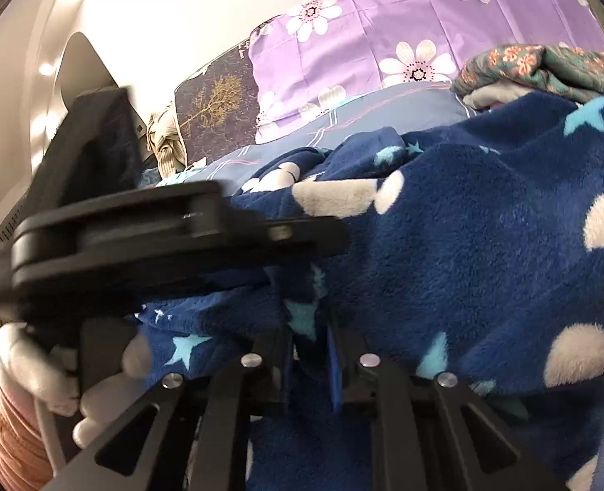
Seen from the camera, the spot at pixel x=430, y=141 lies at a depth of 182mm.
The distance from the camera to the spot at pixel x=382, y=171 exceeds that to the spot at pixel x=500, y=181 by 89mm.
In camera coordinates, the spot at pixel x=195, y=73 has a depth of 947mm.
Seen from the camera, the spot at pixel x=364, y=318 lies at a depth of 107mm.
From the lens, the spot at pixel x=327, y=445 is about 86mm away.
